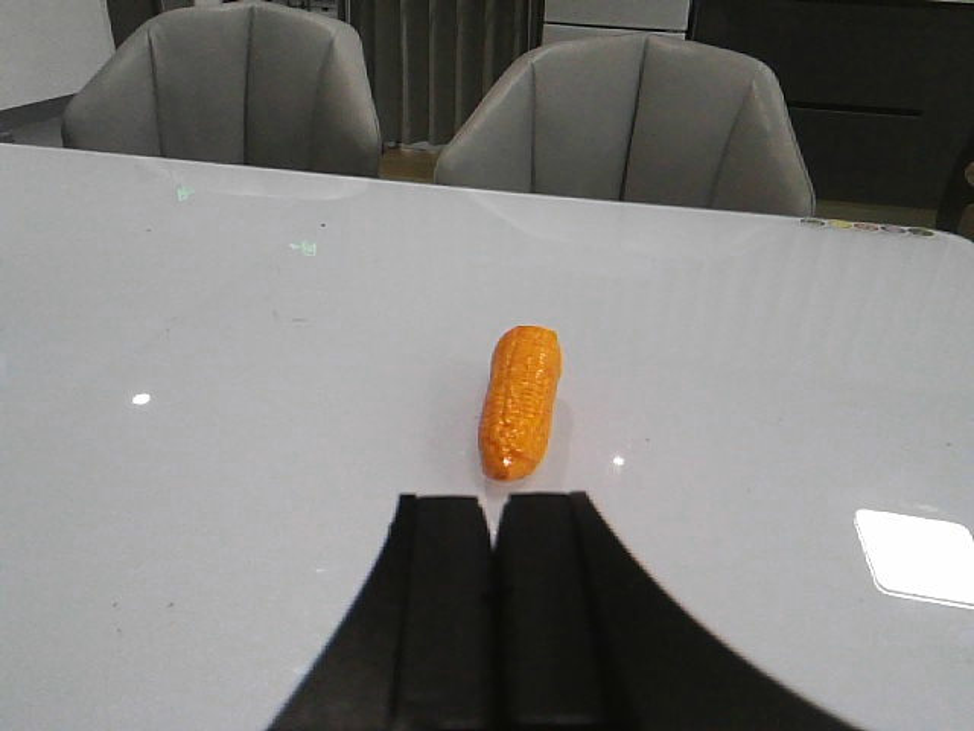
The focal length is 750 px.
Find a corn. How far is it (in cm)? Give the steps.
Location: (525, 364)
Edge pixels: (486, 397), (553, 409)
Apparent size = sqrt((553 - 486)^2 + (409 - 397)^2) = 68 px
Real size: about 3.8 cm
Depth = focal length * real size / apparent size = 750 * 3.8 / 68 = 41.9 cm
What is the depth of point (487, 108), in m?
1.01
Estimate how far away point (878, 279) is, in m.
0.70
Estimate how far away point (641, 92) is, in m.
1.02
